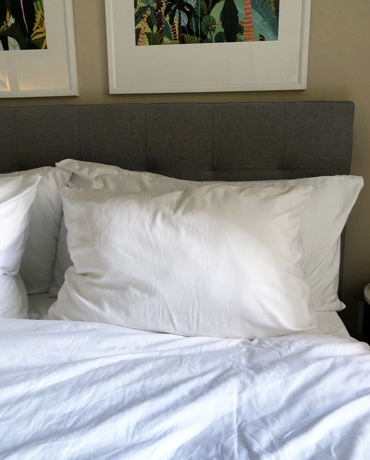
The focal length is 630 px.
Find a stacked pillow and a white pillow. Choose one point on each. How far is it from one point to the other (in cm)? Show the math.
Stacked pillow: at (198, 251), depth ≈ 136.0 cm
White pillow: at (312, 228), depth ≈ 160.0 cm
Offset across the image ≈ 30.1 cm
Depth offset = 160.0 − 136.0 = 24.0 cm
Distance = √(offset across the image² + depth offset²) = √(30.1² + 24.0²) = 38.5 cm
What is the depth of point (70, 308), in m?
1.420
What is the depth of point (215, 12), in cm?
179.5
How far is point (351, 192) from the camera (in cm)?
162.9
